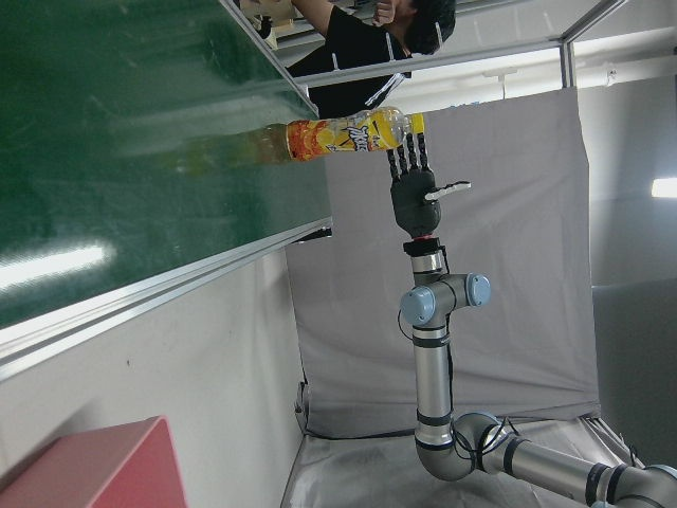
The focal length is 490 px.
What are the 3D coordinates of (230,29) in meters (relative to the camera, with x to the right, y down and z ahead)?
(-0.118, -0.240, 0.522)

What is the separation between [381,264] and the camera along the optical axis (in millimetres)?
1520

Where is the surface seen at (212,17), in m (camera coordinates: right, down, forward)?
(-0.122, -0.224, 0.462)

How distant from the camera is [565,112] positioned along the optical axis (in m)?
1.424

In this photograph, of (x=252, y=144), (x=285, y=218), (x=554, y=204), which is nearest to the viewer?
(x=252, y=144)

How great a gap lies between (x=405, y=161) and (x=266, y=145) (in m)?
0.616

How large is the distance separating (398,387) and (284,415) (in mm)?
436

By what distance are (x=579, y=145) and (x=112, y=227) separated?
4.825 feet

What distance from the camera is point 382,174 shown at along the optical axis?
148.2 cm

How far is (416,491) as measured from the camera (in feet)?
4.100

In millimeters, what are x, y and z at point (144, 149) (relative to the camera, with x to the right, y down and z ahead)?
(-120, -63, 298)

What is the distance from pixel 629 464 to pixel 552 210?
28.09 inches

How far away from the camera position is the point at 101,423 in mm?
549

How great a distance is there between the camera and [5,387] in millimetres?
425

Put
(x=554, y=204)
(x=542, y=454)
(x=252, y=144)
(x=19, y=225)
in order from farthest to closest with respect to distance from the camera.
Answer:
(x=554, y=204)
(x=542, y=454)
(x=252, y=144)
(x=19, y=225)

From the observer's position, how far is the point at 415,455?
1403 millimetres

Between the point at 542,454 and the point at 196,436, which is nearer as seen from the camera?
the point at 196,436

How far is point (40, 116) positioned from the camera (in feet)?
0.688

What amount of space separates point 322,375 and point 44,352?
4.790ft

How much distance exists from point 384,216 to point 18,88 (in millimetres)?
1328

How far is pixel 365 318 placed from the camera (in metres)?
1.554

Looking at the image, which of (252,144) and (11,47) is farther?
(252,144)

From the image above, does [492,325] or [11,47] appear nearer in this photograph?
[11,47]
